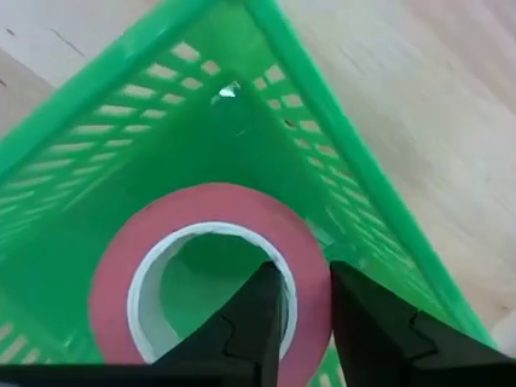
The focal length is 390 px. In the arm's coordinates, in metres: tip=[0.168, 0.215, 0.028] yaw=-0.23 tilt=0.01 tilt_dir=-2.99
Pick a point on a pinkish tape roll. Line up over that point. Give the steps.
Pinkish tape roll: at (121, 290)
Going straight down, the gripper lands at: (315, 284)
Offset right in the image ≈ -0.049 m
Offset up in the image ≈ 0.004 m
Image right, in the arm's axes = (cos(yaw), sin(yaw)) = (cos(-0.23), sin(-0.23)) = (0.974, -0.228)
Image up, in the arm's axes = (-sin(yaw), cos(yaw)) = (0.228, 0.974)
Move = offset right · image right + offset up · image up = -0.049 · (0.974, -0.228) + 0.004 · (0.228, 0.974) = (-0.047, 0.015) m
New position = tip + move = (0.168, 0.215) + (-0.047, 0.015) = (0.121, 0.230) m
Distance to move = √((-0.047)² + 0.015²) = 0.049 m
Lined up before the move (within 0.02 m)? 0.049 ≥ 0.02, so no
